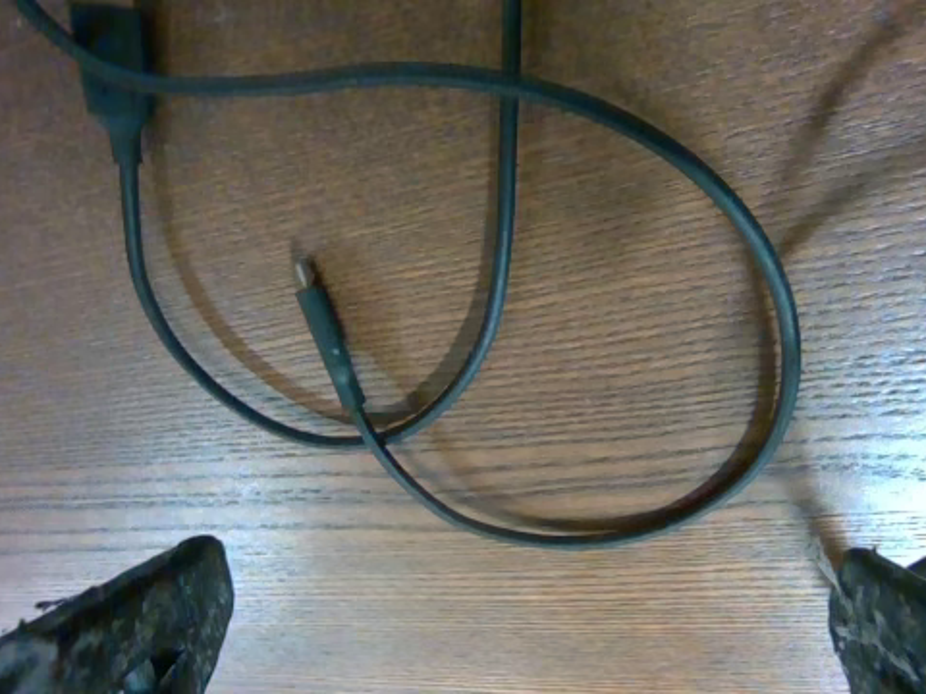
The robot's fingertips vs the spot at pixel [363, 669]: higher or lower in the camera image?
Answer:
higher
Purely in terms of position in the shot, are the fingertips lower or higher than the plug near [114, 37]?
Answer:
lower
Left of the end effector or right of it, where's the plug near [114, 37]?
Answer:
left
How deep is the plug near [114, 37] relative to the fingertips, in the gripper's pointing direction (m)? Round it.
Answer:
0.10m
